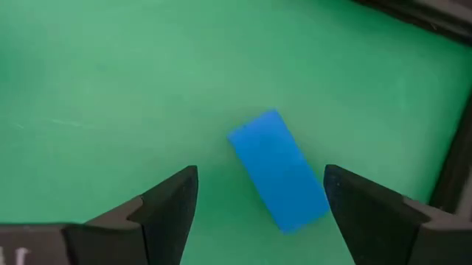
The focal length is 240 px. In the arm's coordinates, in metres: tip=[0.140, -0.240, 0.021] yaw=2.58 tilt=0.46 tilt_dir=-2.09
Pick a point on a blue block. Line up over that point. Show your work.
Blue block: pixel (289, 188)
Spot straight below the gripper: (257, 172)
Error right in the picture ≈ 0.016 m
Error up in the picture ≈ -0.008 m
Picture right, in the arm's axes = (cos(yaw), sin(yaw)) = (cos(2.58), sin(2.58)) = (-0.846, 0.533)
Picture up, in the arm's axes = (-sin(yaw), cos(yaw)) = (-0.533, -0.846)
Move = error right × picture right + error up × picture up = 0.016 × (-0.846, 0.533) + (-0.008) × (-0.533, -0.846) = (-0.009, 0.015) m
Goal = tip + move = (0.140, -0.240) + (-0.009, 0.015) = (0.131, -0.225) m
Length of the move = √((-0.009)² + 0.015²) = 0.017 m
Lined up to begin with (within 0.02 m)? 0.017 < 0.02, so yes
